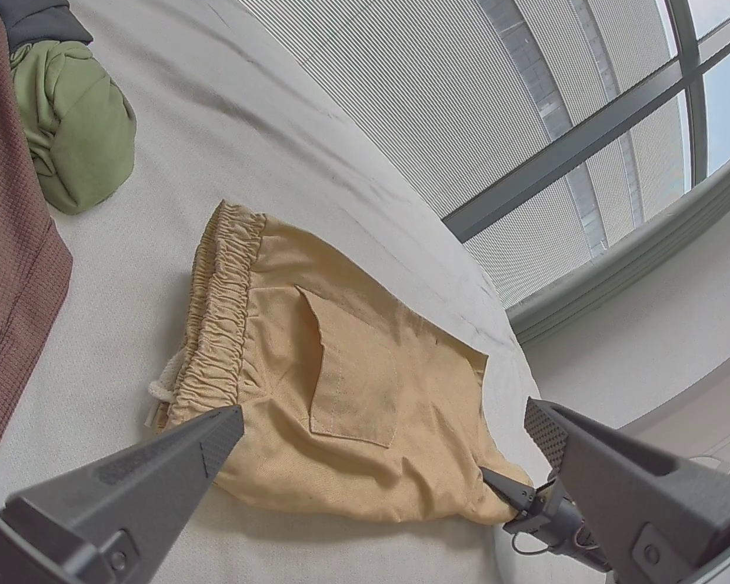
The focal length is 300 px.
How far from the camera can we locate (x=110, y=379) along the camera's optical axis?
0.131 meters

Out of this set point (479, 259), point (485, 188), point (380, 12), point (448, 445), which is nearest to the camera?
point (448, 445)

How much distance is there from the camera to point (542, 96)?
3.392 feet

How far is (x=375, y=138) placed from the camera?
1139 millimetres

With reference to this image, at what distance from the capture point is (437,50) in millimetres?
899

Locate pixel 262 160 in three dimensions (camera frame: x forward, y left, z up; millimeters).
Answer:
(341, 127, 159)

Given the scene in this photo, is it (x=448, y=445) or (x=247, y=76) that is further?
(x=247, y=76)

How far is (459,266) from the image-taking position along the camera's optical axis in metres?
1.018

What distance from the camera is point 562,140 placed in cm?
116.7

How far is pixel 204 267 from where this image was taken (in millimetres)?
161

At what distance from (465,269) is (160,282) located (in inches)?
41.23

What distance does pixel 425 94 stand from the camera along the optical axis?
1.023 metres

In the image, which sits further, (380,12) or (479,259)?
(479,259)

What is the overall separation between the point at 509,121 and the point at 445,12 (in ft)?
1.781

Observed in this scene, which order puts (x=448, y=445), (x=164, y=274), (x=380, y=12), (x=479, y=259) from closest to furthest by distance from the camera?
(x=164, y=274), (x=448, y=445), (x=380, y=12), (x=479, y=259)

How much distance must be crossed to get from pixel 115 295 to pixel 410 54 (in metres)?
1.193

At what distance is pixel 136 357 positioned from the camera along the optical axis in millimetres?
148

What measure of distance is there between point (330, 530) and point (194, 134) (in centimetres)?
36.5

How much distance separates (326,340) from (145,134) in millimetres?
235

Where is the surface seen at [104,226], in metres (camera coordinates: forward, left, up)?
(0.159, 0.170, 0.038)

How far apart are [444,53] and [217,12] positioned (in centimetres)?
82.6

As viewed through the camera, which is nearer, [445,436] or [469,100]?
[445,436]

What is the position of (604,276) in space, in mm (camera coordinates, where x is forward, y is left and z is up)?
(1524, -1436, 58)
